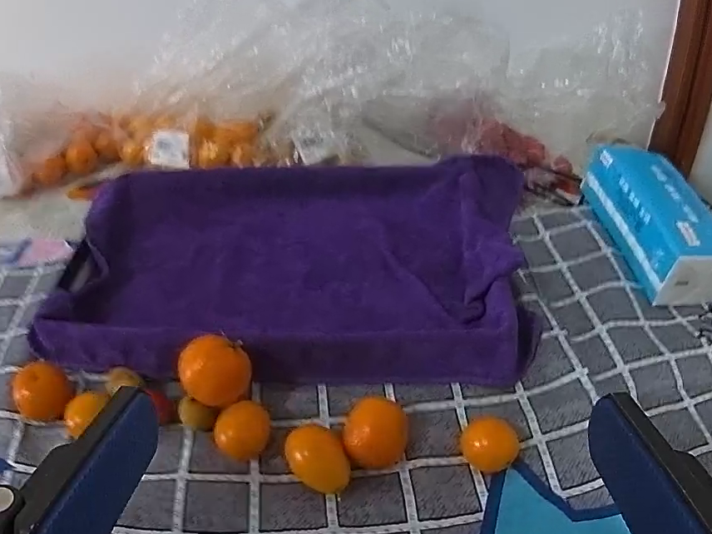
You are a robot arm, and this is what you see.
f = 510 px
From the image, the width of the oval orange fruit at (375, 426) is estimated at 3.4 centimeters.
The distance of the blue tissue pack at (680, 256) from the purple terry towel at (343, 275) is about 25.9 centimeters.
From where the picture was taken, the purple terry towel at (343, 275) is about 39.5 centimeters away.
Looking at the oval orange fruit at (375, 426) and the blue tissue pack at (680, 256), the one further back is the blue tissue pack.
